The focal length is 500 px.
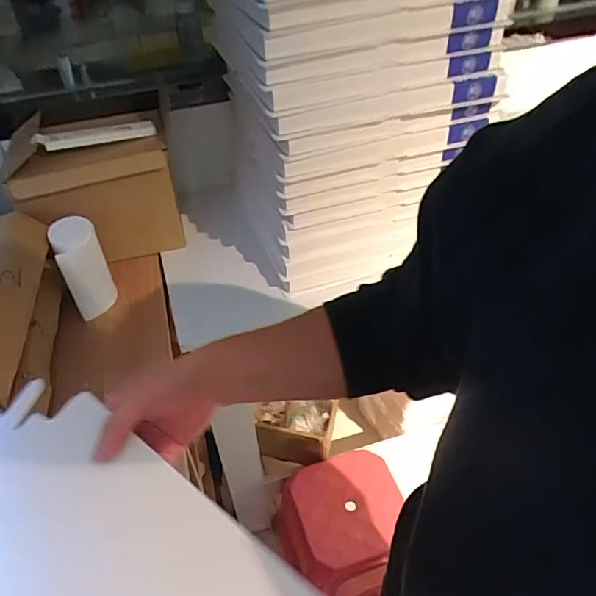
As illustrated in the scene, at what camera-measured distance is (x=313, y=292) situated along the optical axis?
80.9 centimetres

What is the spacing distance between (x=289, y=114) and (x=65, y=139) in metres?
0.36

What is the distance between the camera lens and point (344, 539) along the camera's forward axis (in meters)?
1.00

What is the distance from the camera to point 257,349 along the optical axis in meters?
0.43

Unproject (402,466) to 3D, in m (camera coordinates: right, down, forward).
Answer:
(0.270, 0.436, 1.285)

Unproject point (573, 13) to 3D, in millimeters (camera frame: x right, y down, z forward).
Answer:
(578, -596, 1102)

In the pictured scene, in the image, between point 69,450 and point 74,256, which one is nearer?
point 69,450

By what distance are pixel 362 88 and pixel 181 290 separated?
0.39 metres

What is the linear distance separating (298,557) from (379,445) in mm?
343

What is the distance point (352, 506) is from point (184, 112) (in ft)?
2.85

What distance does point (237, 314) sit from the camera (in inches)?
29.90

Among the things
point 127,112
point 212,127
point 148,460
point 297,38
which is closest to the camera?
point 148,460

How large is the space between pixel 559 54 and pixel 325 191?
73.7 centimetres

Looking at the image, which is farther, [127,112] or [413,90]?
[127,112]

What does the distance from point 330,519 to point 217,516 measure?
30.93 inches

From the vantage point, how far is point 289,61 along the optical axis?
611mm

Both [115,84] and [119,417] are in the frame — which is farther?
[115,84]

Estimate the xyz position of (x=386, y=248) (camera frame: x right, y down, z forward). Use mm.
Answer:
(144, -81, 824)

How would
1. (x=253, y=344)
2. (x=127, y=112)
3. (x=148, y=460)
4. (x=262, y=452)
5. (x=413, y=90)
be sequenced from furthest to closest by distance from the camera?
1. (x=262, y=452)
2. (x=127, y=112)
3. (x=413, y=90)
4. (x=253, y=344)
5. (x=148, y=460)

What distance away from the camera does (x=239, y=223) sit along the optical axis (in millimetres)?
884

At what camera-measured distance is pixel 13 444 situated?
401 mm

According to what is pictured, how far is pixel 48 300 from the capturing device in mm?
687

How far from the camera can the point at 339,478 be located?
1.12 metres
